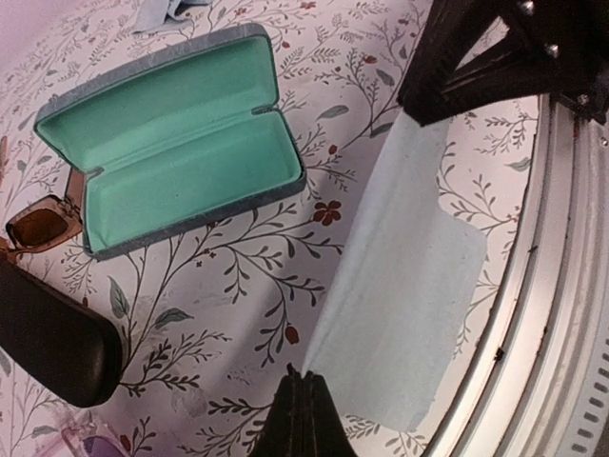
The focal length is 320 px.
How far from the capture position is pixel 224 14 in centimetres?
30.5

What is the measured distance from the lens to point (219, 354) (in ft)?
0.571

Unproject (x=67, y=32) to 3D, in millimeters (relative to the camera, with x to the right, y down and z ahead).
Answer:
(-366, -299, 354)

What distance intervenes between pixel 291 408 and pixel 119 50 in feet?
1.306

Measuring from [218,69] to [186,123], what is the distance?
1.90 inches

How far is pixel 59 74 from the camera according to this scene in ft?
0.999

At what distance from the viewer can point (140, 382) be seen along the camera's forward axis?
0.554 ft

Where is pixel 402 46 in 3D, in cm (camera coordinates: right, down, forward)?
(9.4, -16.6, 26.3)

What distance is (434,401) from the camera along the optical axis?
15.4 cm

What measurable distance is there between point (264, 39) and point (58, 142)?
15.2 centimetres

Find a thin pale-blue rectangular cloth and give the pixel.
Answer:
(399, 286)

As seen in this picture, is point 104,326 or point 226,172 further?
point 226,172

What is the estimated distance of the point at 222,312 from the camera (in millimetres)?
184

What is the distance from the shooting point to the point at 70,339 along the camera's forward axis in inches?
5.93

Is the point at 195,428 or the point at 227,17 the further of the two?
the point at 227,17

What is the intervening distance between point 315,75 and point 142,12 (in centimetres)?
25.2

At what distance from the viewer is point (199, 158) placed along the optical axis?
22.5 cm

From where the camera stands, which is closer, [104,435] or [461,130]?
[104,435]
